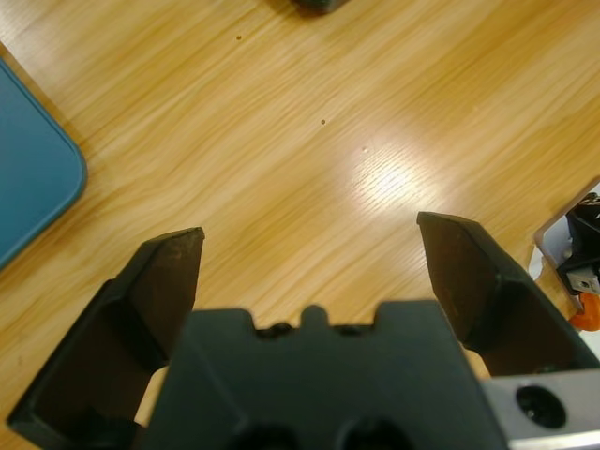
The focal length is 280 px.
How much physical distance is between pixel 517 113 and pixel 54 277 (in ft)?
1.474

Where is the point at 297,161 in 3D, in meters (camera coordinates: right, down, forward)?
(-0.008, -0.073, 0.249)

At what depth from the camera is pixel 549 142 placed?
274 millimetres

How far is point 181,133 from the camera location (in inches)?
9.28

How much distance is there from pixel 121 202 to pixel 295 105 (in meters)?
0.171

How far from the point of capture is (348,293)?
268 millimetres

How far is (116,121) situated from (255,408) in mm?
271

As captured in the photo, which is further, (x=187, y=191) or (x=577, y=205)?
(x=577, y=205)

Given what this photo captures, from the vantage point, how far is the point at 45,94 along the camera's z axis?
8.69 inches

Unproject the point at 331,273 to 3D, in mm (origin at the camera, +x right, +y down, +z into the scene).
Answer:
(24, 29, 264)

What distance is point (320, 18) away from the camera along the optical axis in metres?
0.238

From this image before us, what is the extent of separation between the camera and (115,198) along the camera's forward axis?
236 mm

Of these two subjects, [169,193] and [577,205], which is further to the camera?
[577,205]

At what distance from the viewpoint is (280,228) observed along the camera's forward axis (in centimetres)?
25.4

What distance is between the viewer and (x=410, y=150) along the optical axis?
25.9 cm

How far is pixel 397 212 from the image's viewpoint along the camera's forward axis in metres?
0.264

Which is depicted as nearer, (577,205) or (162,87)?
(162,87)

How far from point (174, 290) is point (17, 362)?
274 millimetres

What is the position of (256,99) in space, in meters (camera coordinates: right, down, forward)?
(-0.043, -0.124, 0.240)

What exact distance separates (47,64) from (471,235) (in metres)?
0.328

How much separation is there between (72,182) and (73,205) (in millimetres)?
19
